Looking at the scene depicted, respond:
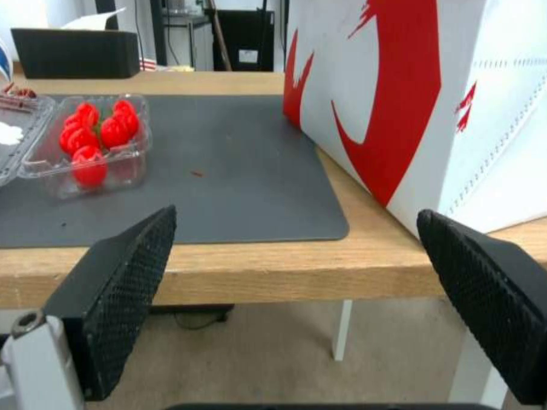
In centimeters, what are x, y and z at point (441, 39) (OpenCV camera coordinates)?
(10.3, -7.6, 17.9)

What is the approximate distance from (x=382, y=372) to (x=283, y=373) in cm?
37.1

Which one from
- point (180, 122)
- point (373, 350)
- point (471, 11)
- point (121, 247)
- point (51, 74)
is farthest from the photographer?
point (373, 350)

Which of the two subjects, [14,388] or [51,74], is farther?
[51,74]

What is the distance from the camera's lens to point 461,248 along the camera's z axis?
95mm

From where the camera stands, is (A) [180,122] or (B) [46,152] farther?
(A) [180,122]

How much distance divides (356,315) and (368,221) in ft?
3.719

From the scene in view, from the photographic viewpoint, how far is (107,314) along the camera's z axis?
7.9 centimetres

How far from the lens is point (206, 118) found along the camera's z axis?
0.460m

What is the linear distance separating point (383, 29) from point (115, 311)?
22.2 cm

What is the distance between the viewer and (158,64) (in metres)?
1.365

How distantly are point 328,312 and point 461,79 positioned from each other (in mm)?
1199

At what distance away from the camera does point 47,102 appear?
37.7 centimetres

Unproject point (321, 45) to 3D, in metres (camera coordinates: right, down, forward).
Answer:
(0.050, -0.125, 0.304)

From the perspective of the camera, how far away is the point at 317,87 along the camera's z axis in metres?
0.326

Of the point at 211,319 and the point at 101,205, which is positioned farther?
the point at 211,319

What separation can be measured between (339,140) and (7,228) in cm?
29.9

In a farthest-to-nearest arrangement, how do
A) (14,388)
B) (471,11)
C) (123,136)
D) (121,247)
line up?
(123,136)
(471,11)
(121,247)
(14,388)

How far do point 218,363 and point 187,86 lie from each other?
78.6 centimetres

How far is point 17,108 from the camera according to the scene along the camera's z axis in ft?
1.182

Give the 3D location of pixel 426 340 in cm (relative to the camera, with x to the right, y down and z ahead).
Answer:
(62.6, 41.8, 120.0)

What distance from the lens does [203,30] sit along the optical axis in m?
2.166

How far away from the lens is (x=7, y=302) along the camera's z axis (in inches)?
8.06
